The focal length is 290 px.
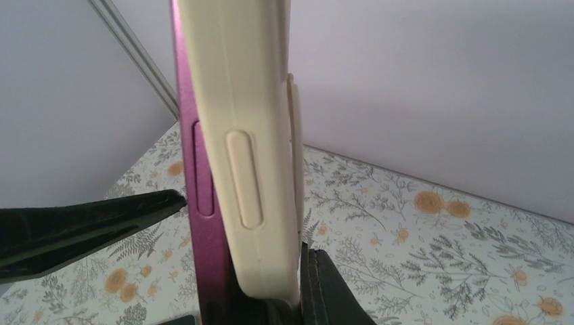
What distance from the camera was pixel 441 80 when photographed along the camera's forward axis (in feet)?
1.036

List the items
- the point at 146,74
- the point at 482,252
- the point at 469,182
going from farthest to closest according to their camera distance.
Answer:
the point at 146,74, the point at 469,182, the point at 482,252

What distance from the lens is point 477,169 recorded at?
0.389m

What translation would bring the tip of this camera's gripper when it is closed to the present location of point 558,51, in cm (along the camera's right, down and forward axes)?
(22.2, -12.9, 14.4)

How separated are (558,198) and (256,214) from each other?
18.02 inches

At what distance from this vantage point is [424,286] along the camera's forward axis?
0.368 m

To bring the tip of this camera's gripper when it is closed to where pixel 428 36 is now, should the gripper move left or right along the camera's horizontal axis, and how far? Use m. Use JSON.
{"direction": "right", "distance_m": 0.137}

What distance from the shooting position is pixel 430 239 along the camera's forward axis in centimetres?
40.2

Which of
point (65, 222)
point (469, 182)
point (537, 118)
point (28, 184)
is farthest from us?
point (28, 184)

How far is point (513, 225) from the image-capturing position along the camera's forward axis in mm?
384

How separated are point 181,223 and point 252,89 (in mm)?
540

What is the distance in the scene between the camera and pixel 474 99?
31.2 cm

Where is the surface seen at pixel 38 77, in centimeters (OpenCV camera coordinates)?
(-46.5, -16.3, 53.5)

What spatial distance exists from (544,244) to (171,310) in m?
0.518

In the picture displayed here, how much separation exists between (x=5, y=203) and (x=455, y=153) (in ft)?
2.582

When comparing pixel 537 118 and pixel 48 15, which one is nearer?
pixel 537 118

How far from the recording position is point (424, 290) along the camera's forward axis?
0.365m

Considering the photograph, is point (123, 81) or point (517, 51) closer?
point (517, 51)

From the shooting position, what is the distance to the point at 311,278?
0.074 meters

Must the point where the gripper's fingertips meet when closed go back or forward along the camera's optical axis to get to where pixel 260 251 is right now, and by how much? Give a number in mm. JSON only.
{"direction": "back", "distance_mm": 43}

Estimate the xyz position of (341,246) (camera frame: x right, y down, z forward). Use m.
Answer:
(0.078, 0.120, 0.428)

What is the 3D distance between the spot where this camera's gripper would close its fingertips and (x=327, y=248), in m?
0.353

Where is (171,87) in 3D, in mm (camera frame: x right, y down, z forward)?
(-294, -195, 730)

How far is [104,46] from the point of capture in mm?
607

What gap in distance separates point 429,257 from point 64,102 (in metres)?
0.714

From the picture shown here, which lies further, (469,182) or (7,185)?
(7,185)

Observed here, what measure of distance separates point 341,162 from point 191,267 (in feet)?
1.016
